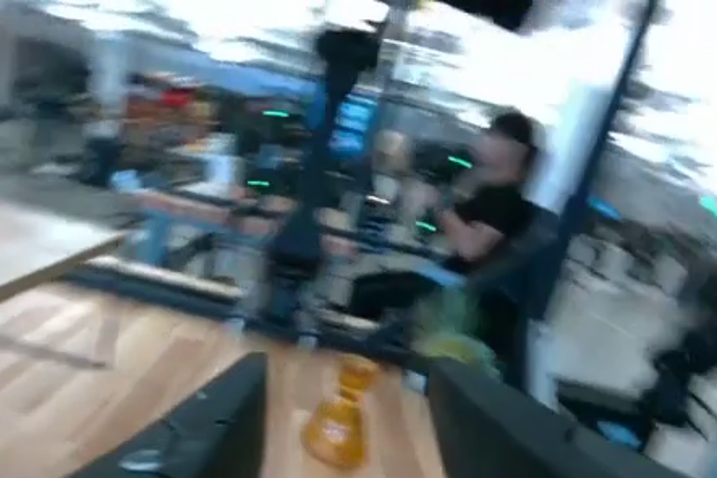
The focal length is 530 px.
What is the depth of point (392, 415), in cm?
60.6
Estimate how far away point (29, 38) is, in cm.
337.2
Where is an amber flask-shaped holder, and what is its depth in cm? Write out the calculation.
Pixel: (334, 438)
Edge pixels: (330, 463), (346, 356)
Span in pixels = √((346 − 330)² + (463 − 356)²) = 108 px
Actual span ≈ 10.1 cm
Distance = focal length × actual span / span in pixels = 530 × 10.1 / 108 = 49.6 cm
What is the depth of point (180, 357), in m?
0.621
